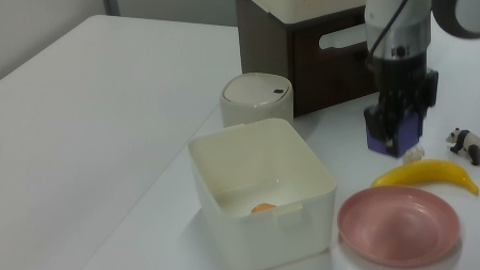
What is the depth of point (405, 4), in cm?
83.1
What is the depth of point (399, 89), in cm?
91.5
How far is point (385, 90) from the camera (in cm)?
92.7
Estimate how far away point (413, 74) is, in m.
0.902
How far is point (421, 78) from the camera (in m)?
0.916
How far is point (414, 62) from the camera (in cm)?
89.1
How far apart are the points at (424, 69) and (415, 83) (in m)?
0.023
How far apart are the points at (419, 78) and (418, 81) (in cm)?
0.5
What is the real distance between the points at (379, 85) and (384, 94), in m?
0.014
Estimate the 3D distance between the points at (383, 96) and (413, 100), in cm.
6.0
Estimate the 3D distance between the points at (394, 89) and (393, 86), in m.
0.004
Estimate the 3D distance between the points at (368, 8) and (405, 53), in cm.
7.9
